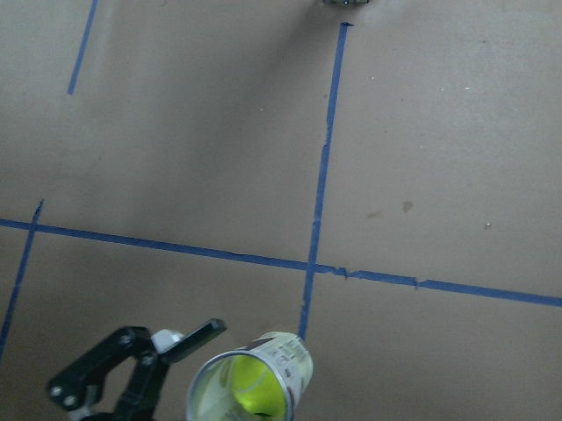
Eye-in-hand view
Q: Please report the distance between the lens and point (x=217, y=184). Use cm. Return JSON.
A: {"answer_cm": 54.7}
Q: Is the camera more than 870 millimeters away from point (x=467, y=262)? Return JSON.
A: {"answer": false}
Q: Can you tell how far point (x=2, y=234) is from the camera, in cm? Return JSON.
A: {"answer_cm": 58.0}
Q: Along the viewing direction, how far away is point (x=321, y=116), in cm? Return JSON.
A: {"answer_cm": 54.4}
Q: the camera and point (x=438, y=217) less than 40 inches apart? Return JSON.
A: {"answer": true}
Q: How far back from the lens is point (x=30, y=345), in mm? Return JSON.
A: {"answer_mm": 537}
